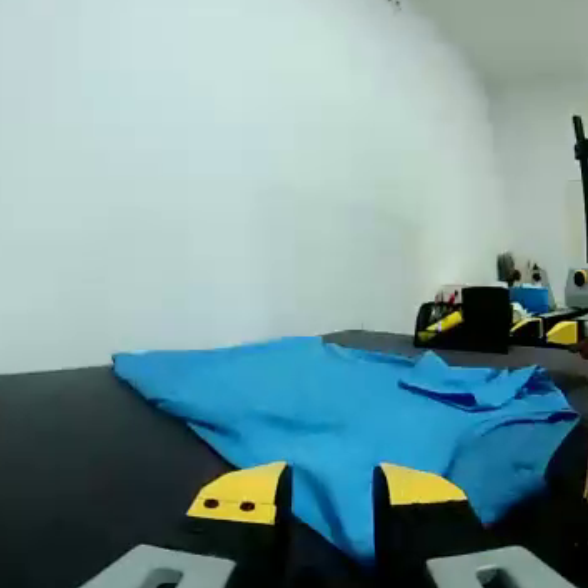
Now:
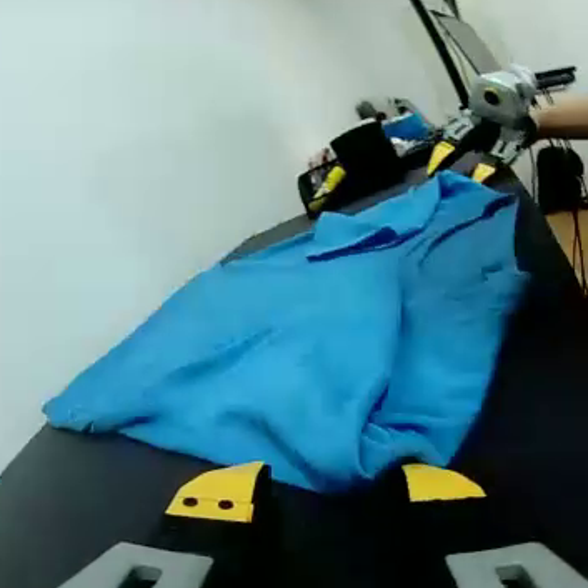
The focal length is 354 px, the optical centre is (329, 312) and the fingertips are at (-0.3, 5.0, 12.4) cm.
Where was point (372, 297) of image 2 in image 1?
[431, 443]
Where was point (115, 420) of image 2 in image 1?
[190, 414]
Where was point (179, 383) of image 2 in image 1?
[257, 421]
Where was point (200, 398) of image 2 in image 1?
[269, 442]
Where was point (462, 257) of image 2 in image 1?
[512, 446]
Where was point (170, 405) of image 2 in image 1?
[242, 432]
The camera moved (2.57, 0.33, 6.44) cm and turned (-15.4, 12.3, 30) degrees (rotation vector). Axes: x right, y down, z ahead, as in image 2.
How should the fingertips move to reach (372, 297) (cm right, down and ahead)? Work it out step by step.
Same point in image 1: (431, 443)
Lens distortion: too large to triangulate
Depth by eye ≈ 24.2 cm
Right of the camera = (x − centre x) × depth ÷ focal length = (372 − 329) × 24.2 ÷ 354 = 2.9 cm
Down from the camera = (y − centre y) × depth ÷ focal length = (297 − 312) × 24.2 ÷ 354 = -1.0 cm
Offset = (right, down, depth) − fingertips = (2.9, -1.0, 24.2) − (-0.3, 5.0, 12.4) = (3.2, -6.0, 11.8) cm
Between the fingers? no
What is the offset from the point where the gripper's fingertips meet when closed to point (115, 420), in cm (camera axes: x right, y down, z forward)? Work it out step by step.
Same point in image 1: (190, 414)
Lens distortion: too large to triangulate
Depth by eye ≈ 26.6 cm
Right of the camera ≈ -19.3 cm
Down from the camera ≈ 9.7 cm
Offset = (right, down, depth) − fingertips = (-19.3, 9.7, 26.6) − (-0.3, 5.0, 12.4) = (-19.0, 4.7, 14.2) cm
Between the fingers? no
